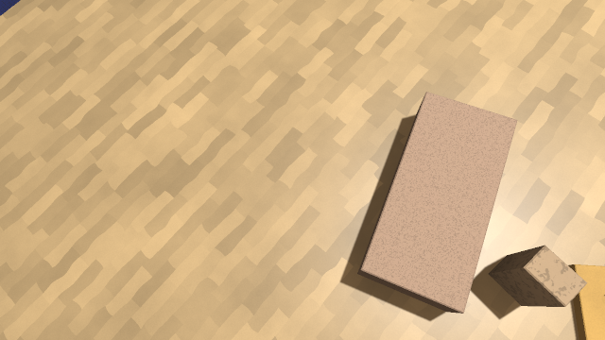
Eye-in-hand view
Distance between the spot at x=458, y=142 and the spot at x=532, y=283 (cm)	10.1 centimetres
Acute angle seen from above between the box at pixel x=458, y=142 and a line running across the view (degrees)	67°
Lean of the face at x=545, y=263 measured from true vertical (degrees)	90°
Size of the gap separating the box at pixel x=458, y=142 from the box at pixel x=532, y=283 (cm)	1.9 centimetres
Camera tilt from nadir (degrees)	20°
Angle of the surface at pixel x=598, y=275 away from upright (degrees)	90°
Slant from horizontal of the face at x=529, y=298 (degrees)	90°
